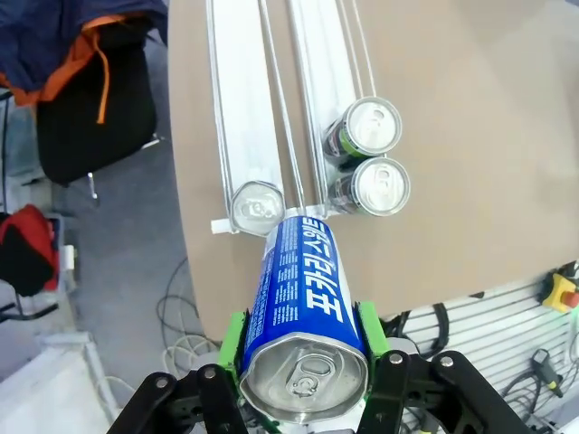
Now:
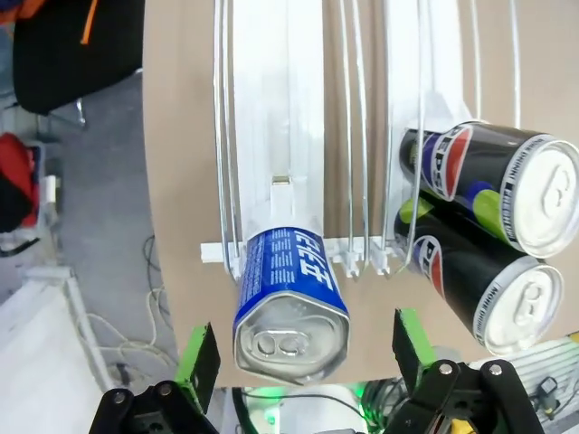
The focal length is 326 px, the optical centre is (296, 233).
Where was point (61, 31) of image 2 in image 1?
[79, 113]
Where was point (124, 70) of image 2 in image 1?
[133, 147]
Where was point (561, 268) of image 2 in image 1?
[482, 217]
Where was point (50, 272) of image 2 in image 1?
[69, 338]
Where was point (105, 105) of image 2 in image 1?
[114, 183]
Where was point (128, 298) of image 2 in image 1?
[145, 359]
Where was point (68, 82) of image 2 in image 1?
[88, 156]
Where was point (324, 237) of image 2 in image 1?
[286, 208]
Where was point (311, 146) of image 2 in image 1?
[270, 154]
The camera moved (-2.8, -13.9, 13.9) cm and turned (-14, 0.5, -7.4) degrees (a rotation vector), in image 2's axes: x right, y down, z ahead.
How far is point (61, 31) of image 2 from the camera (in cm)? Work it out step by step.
Match in image 1: (79, 113)
Lens distortion: too large to triangulate
Estimated depth ≈ 56.9 cm
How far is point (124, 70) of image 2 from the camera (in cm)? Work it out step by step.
Match in image 1: (133, 147)
Lens distortion: too large to triangulate
Estimated depth ≈ 63.1 cm
